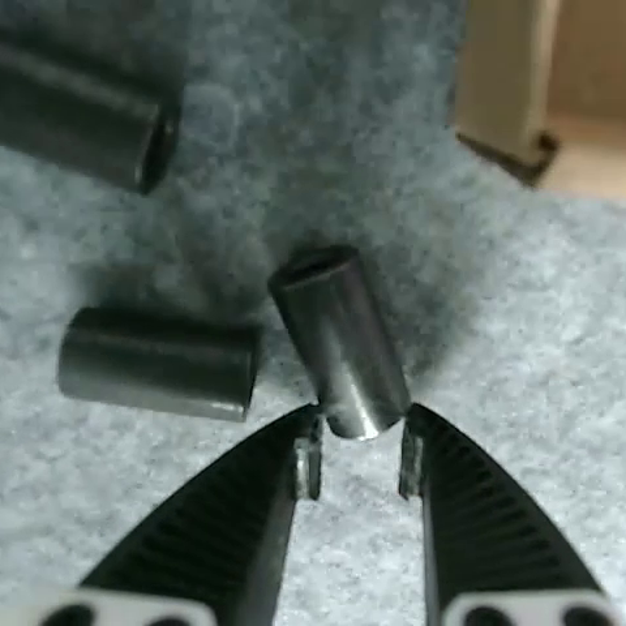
<question>Is the smooth dark metal sleeve seen at (x=125, y=359) small enough across to fit a 1.5 in opening? Reply YES or NO.</question>
<answer>YES</answer>
<question>Give me the depth of the smooth dark metal sleeve seen at (x=125, y=359). (Unit: inches)</question>
<answer>4.2 in</answer>
<question>Next: overall length of the smooth dark metal sleeve seen at (x=125, y=359). (Unit: inches)</question>
<answer>1.4 in</answer>
